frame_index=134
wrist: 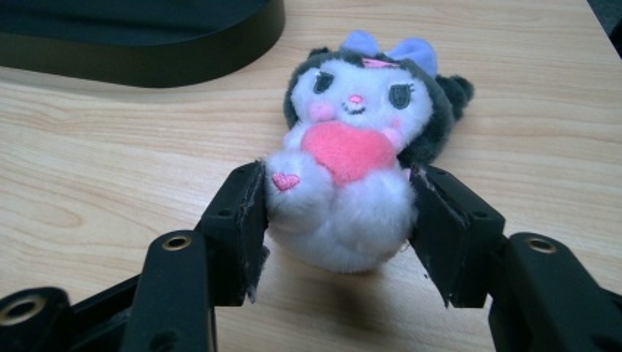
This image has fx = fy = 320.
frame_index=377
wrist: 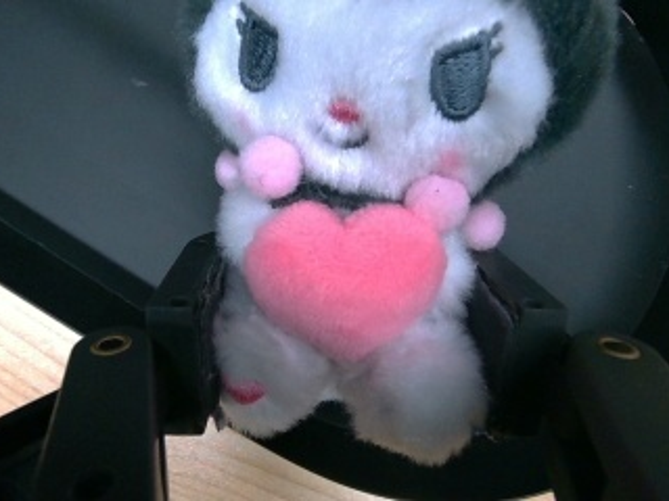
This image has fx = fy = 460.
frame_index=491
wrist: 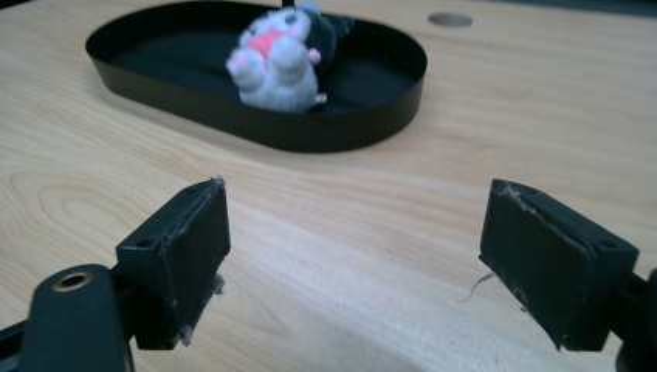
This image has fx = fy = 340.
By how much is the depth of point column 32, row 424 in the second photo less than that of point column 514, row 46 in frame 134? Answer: 0.158m.
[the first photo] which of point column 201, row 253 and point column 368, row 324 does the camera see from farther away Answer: Point column 368, row 324.
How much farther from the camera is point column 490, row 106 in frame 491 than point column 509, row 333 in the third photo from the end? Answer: 0.186m.
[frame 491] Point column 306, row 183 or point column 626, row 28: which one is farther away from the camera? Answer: Point column 626, row 28.
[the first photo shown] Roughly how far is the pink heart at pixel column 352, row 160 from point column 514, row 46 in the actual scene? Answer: About 0.203m.
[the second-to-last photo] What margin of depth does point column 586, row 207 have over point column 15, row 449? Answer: About 0.081m.
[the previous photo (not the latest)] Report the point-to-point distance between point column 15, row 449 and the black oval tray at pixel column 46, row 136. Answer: About 0.099m.
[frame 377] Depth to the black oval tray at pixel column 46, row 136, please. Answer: About 0.126m.
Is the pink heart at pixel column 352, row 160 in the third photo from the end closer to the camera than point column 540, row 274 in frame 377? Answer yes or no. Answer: Yes.
